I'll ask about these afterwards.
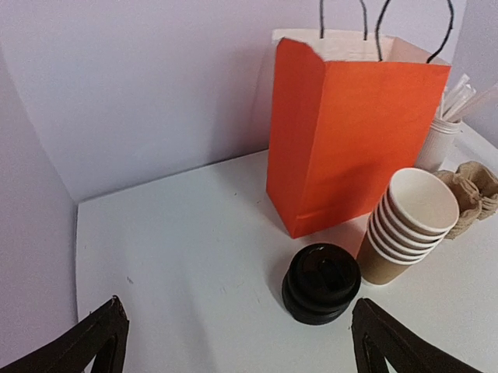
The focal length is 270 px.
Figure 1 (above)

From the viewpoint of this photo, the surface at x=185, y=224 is 42.5 cm away.
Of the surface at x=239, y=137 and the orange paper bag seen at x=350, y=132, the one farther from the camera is the surface at x=239, y=137.
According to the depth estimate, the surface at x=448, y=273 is 31.9 cm from the camera.
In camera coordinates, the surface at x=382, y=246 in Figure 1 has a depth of 26.0 cm.
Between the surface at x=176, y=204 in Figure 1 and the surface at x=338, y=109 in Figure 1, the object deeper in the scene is the surface at x=176, y=204 in Figure 1.
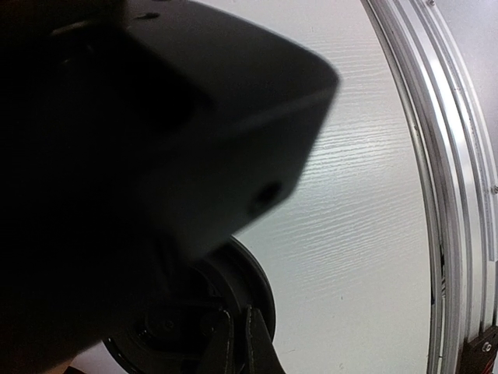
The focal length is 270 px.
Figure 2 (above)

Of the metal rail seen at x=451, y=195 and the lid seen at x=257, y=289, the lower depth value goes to the lid.
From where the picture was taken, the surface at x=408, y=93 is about 22.8 cm away.
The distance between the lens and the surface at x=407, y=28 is 22.2 cm.
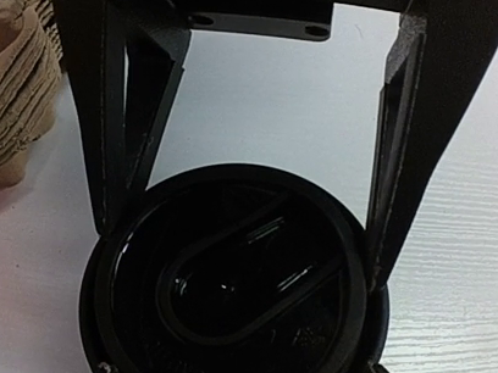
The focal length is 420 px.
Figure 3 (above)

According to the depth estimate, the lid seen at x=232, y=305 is 10.7 cm from the camera.
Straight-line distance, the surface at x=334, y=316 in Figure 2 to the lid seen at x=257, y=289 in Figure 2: 15.2 cm.
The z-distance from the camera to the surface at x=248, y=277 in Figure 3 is 11.1 cm.
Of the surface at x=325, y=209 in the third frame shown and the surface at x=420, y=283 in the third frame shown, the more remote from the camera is the surface at x=420, y=283 in the third frame shown.
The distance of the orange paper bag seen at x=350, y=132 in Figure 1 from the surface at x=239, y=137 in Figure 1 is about 29.1 cm.
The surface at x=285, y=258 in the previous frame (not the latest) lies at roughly 21.0 cm from the camera.
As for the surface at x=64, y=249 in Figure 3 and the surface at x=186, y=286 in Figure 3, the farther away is the surface at x=64, y=249 in Figure 3.
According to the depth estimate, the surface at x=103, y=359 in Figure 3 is 9.7 cm from the camera.
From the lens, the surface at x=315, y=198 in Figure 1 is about 33.2 cm away.
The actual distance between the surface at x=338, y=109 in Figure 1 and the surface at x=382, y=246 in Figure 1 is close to 15.7 cm.
